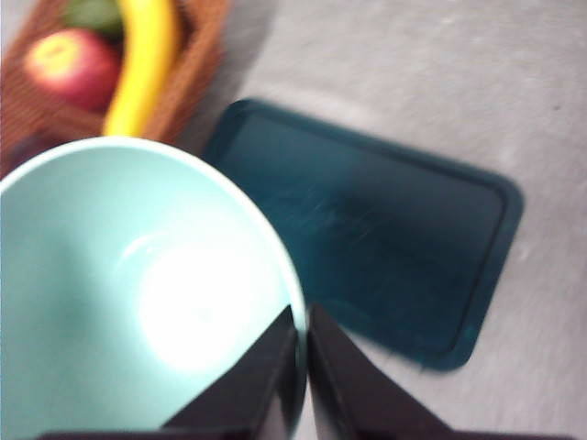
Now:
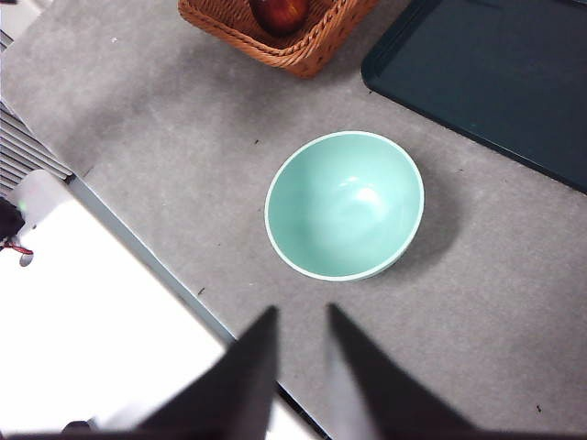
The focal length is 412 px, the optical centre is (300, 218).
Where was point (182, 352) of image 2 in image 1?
out of view
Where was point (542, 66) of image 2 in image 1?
[340, 218]
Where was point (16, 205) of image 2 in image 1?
out of view
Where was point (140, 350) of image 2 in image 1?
out of view
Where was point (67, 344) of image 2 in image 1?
out of view
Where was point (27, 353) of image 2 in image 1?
out of view
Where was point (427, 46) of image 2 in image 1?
hidden
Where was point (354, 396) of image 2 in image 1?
on the gripper
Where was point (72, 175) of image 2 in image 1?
out of view
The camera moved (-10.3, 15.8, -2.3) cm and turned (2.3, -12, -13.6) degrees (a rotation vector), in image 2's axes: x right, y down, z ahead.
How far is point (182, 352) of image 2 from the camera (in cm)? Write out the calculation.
Match in image 1: out of view, so can't triangulate
Depth ~ 36.2 cm
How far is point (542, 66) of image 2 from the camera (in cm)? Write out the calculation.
Match in image 1: (340, 218)
Lens distortion: small
Corrected for the turn = (340, 218) rotated by (-2.3, 12, 13.6) degrees = (426, 255)
Disparity in y = 255 - 66 = 189 px
Pixels from centre = 255 - 218 = 37 px
Depth = (focal length * move down - pixels from centre * move ahead) / disparity = (412 * 15.8 - 37 * (-2.3)) / 189 = (6509.6 - (-85.1)) / 189 = 6594.7 / 189 = 34.9 cm
